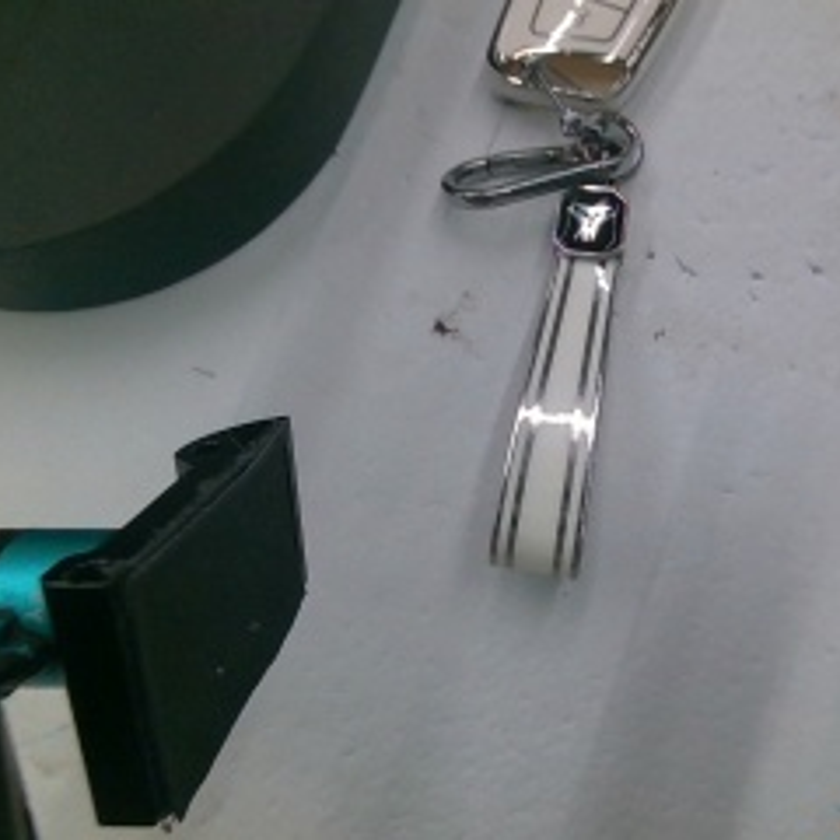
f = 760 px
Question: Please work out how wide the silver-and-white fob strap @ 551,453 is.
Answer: 15 mm.

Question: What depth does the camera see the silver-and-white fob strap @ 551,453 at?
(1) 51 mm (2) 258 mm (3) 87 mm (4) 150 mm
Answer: 4

